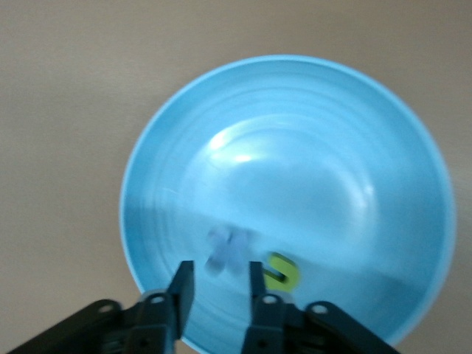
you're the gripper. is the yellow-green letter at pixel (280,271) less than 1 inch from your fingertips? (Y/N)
N

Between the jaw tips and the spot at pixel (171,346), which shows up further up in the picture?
The jaw tips are further up in the picture.

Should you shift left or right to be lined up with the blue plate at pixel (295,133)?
right

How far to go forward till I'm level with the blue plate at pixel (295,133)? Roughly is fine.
About 3 centimeters along the axis.

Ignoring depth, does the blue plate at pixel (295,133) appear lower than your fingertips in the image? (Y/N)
N.

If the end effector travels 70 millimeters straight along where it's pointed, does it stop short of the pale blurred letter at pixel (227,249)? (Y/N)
N

